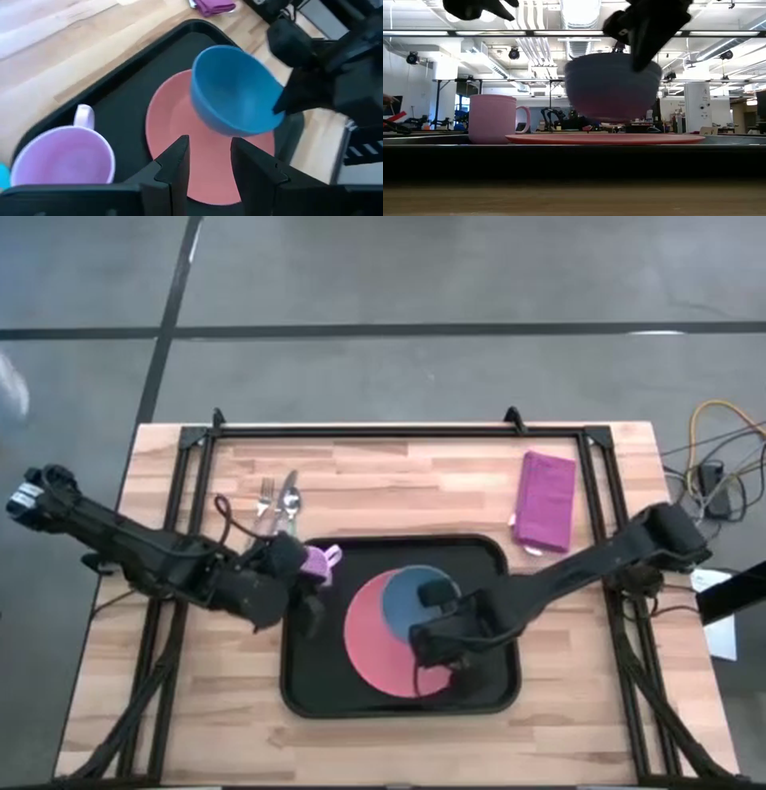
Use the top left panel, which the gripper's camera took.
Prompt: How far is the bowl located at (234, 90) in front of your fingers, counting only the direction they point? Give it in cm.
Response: 21.7

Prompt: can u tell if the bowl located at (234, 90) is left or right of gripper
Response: right

